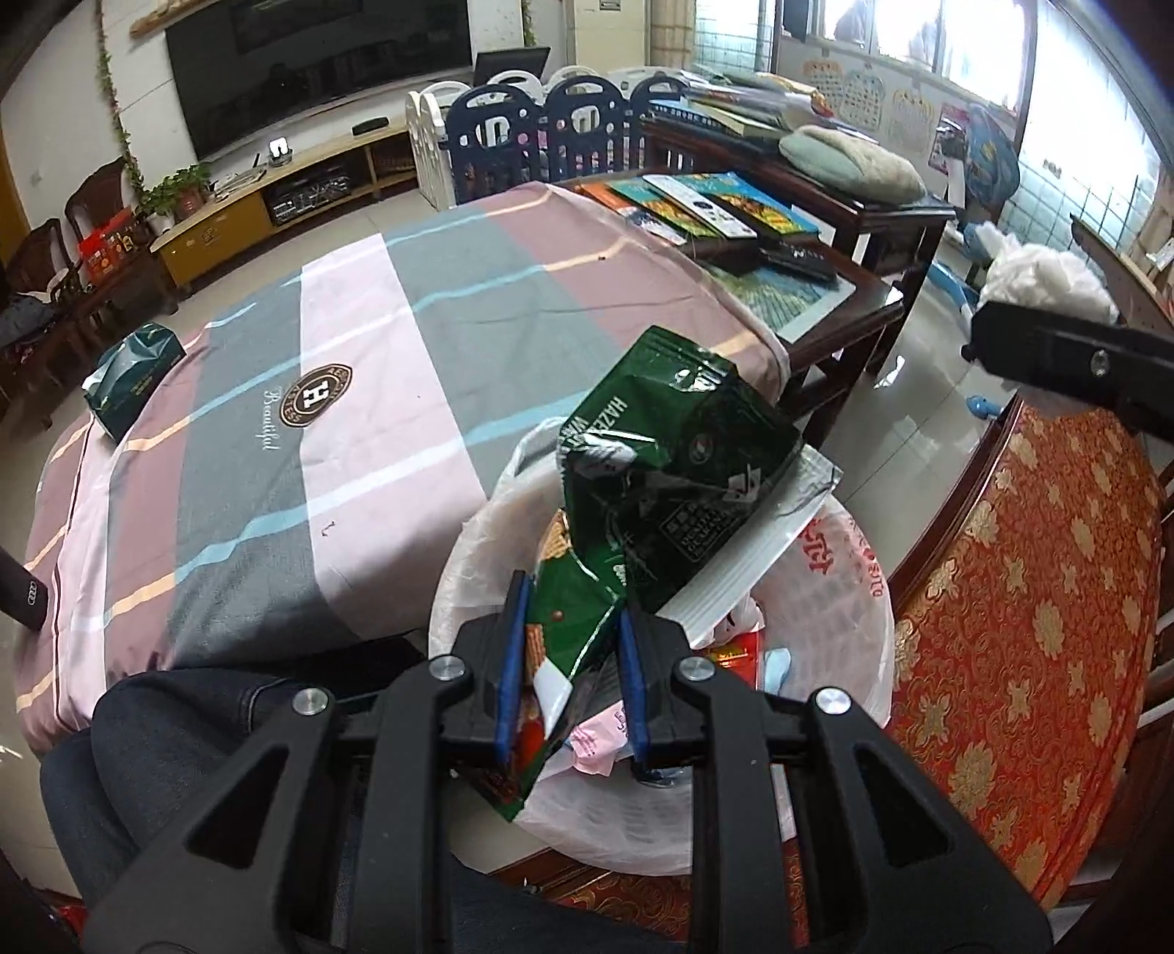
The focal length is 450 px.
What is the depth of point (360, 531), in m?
0.279
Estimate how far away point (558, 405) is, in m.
0.339
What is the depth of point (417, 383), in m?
0.362
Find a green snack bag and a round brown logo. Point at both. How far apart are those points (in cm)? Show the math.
Green snack bag: pixel (670, 455), depth ≈ 10.5 cm
Round brown logo: pixel (323, 385), depth ≈ 37.0 cm
Gap in the image plane ≈ 26.3 cm
Depth gap = 37.0 - 10.5 = 26.5 cm
Total distance = sqrt(gap in the image plane^2 + depth gap^2) = sqrt(26.3^2 + 26.5^2) = 37.3 cm
